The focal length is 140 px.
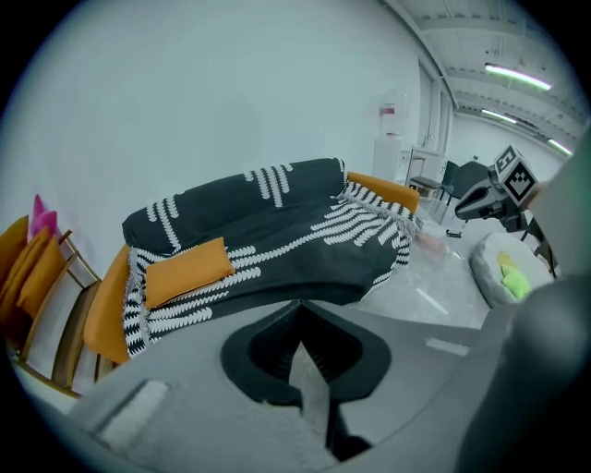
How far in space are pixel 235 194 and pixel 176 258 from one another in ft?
1.456

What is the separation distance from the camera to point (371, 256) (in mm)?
534

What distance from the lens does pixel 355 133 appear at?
1.014 m

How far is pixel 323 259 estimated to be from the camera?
0.515 m

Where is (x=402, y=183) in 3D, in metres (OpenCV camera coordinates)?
(1.114, -0.544, 1.250)

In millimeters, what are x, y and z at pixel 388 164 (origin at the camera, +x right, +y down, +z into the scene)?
(901, -693, 1174)

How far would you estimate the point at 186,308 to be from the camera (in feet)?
1.218

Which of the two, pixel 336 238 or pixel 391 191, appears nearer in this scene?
pixel 336 238

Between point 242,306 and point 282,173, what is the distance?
0.747m

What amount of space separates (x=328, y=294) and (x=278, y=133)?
2.987 feet

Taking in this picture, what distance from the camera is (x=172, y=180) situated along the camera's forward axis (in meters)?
0.571

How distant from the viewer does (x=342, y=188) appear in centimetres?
105.2

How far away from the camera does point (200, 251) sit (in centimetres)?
47.4

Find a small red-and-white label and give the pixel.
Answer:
(387,112)

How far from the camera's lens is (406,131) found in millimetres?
986

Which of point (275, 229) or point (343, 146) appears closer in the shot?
point (275, 229)

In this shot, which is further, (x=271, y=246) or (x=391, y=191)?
(x=391, y=191)

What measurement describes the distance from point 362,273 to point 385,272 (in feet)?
0.702
